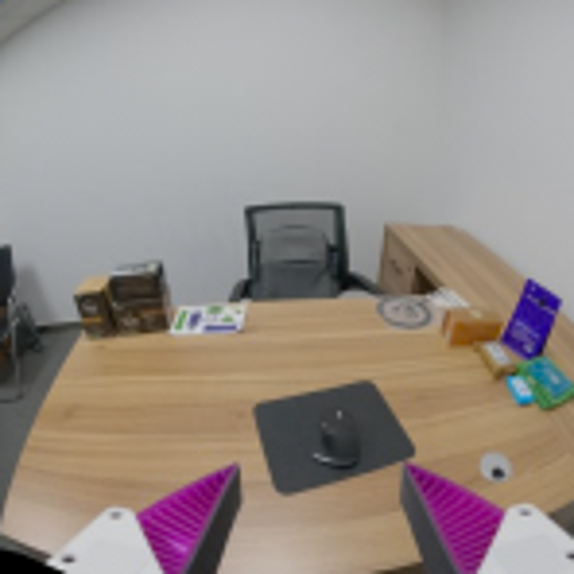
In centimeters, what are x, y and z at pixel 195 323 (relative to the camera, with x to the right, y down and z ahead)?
(-24.7, 9.2, 89.0)

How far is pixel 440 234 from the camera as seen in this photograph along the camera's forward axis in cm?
160.7

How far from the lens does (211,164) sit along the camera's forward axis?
184.4 centimetres

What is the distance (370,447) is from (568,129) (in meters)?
1.31

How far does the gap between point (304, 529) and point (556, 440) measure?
0.55 meters

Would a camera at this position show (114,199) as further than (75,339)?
No

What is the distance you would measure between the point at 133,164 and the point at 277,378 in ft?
5.60

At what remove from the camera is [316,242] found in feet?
4.41

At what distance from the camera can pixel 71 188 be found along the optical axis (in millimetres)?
1792

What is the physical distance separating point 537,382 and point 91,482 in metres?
0.96

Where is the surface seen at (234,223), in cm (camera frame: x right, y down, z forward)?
(-31.7, -39.1, 201.2)

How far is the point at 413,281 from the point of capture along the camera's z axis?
4.522 feet

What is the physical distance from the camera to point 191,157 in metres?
1.81

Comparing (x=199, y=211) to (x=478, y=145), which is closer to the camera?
(x=478, y=145)

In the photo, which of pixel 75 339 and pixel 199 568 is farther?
pixel 75 339

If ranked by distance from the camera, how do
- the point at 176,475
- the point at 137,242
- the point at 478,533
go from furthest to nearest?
1. the point at 137,242
2. the point at 176,475
3. the point at 478,533

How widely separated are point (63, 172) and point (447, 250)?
2.28 m

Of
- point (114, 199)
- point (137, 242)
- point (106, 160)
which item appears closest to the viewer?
point (106, 160)

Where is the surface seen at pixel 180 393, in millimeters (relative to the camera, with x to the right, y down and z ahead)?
(-226, 212, 657)

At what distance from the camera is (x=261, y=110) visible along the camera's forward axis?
1.72m

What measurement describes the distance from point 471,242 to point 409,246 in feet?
1.37

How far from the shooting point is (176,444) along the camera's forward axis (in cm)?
54.4

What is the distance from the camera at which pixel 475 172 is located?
155.3 cm
